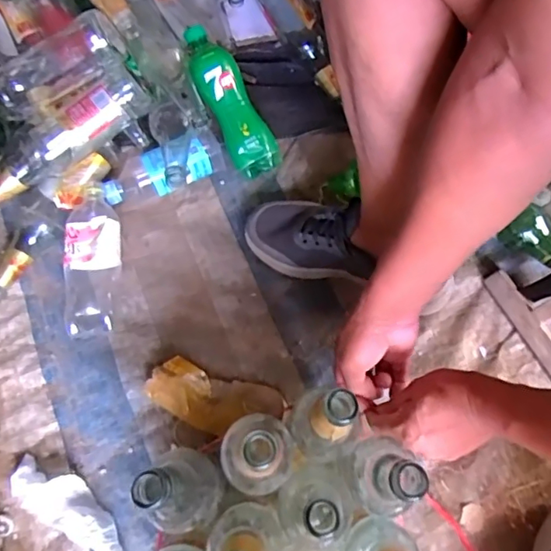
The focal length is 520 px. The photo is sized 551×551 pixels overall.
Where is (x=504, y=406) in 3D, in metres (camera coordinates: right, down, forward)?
(0.192, 0.107, 0.444)

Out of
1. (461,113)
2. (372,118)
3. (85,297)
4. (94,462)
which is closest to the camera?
(461,113)

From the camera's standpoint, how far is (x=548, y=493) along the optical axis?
2.049ft

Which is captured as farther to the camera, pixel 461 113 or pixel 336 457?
pixel 336 457

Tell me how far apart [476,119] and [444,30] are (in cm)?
8.5

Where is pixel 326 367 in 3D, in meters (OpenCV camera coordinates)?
(0.063, 0.111, 0.661)

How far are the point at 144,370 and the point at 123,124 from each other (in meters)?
0.315

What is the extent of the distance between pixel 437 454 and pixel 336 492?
0.341ft

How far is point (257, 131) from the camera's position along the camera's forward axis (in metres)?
0.696

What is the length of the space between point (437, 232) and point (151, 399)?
1.310 ft

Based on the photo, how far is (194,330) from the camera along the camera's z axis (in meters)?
0.682

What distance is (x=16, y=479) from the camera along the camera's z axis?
0.613m

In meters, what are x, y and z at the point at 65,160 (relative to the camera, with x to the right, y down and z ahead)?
(-0.283, -0.157, 0.693)

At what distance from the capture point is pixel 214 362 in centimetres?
66.1

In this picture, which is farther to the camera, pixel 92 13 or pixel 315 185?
pixel 315 185

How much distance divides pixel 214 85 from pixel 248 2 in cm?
20.9

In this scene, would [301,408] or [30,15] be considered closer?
[301,408]

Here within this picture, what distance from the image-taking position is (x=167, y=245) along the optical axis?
0.723 m

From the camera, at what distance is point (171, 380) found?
2.101 feet

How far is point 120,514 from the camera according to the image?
622 millimetres

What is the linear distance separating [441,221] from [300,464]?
25.7cm

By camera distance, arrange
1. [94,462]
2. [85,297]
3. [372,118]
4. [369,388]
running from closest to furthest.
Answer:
[372,118] < [369,388] < [94,462] < [85,297]

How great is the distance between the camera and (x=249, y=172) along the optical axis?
0.709m
